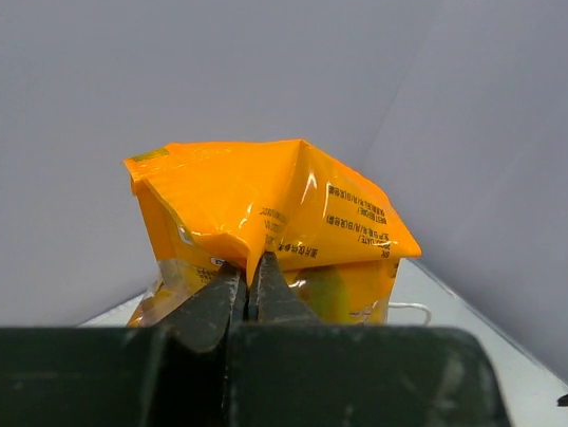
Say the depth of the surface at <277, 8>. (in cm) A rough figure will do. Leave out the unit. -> 45
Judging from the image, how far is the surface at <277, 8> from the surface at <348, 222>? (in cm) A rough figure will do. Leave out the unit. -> 37
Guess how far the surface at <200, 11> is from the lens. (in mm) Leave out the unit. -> 386
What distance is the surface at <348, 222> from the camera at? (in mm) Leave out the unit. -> 157
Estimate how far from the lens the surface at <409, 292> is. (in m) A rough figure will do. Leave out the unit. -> 0.78
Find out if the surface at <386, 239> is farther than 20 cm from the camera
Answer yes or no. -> No
